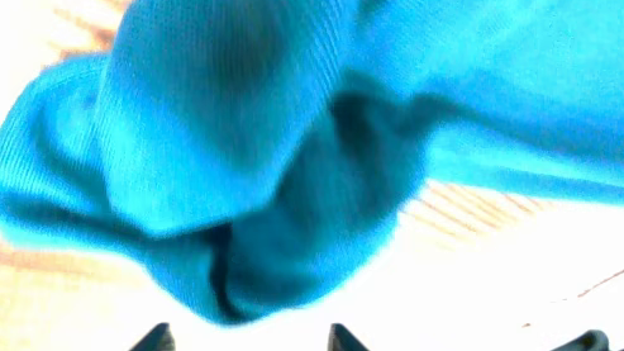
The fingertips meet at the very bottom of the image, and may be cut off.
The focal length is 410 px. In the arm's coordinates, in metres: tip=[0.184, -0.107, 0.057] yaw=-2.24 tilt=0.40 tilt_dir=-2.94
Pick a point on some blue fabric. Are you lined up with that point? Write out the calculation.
Blue fabric: at (361, 43)
Going straight down, the gripper lands at: (210, 225)
Error right in the image ≈ 0.061 m
Error up in the image ≈ 0.037 m
Image right, in the arm's axes = (cos(yaw), sin(yaw)) = (cos(-2.24), sin(-2.24)) = (-0.620, -0.784)
Image up, in the arm's axes = (-sin(yaw), cos(yaw)) = (0.784, -0.620)
Move = error right × image right + error up × image up = 0.061 × (-0.620, -0.784) + 0.037 × (0.784, -0.620) = (-0.009, -0.071) m
Goal = tip + move = (0.184, -0.107) + (-0.009, -0.071) = (0.175, -0.178) m
Length of the move = √((-0.009)² + (-0.071)²) = 0.072 m
Lined up (within 0.02 m)? 0.072 ≥ 0.02, so no
